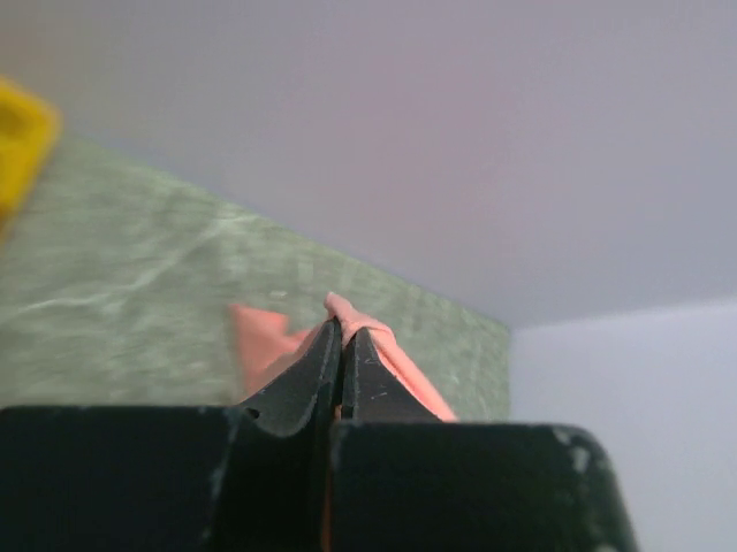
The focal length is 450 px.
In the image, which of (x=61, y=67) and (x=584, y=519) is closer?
(x=584, y=519)

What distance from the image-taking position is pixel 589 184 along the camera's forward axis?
1.540 feet

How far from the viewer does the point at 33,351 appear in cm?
36.6

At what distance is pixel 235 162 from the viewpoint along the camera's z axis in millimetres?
465

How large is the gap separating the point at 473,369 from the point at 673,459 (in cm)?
35.3

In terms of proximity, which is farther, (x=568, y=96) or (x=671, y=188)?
(x=671, y=188)

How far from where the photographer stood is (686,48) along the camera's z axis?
31.0 cm

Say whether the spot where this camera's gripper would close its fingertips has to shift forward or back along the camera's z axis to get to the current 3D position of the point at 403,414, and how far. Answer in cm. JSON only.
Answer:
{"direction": "back", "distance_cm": 7.3}

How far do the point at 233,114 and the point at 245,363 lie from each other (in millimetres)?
265

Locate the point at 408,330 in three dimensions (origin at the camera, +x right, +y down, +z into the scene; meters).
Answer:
(0.067, 0.084, 0.730)

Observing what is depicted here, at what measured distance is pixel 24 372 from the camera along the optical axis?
359 millimetres

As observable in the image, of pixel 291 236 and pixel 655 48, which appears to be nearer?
pixel 655 48

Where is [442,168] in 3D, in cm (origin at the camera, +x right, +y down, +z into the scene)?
(7.7, -11.3, 45.9)

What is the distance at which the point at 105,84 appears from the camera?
37.0 cm

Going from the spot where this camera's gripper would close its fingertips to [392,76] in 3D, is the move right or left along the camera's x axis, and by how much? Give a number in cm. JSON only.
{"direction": "right", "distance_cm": 2.6}

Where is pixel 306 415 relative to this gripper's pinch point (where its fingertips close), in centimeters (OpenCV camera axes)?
(-0.4, 0.5, -7.5)

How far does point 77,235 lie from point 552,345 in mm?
860

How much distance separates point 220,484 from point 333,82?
1.202 ft

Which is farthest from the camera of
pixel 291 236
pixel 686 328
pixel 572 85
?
pixel 686 328

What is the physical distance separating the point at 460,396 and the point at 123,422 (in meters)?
0.815

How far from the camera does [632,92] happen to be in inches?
13.74

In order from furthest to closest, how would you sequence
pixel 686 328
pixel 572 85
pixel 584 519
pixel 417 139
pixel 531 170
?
pixel 686 328
pixel 531 170
pixel 417 139
pixel 572 85
pixel 584 519

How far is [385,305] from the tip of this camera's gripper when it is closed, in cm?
55.3

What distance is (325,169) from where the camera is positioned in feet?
1.547

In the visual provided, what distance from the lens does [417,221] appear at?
56.5 cm

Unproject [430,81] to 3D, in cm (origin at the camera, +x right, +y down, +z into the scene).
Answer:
(5.0, -15.5, 35.1)

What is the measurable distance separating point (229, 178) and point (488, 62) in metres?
0.294
